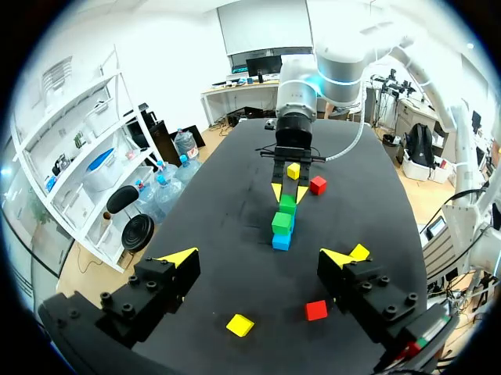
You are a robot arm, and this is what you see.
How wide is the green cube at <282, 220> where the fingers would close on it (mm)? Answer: Just about 34 mm.
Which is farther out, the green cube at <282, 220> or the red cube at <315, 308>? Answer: I think the green cube.
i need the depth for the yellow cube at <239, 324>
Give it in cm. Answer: 19.3 cm, roughly.
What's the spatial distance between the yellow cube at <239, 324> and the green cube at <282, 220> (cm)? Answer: Close to 19.8 cm.
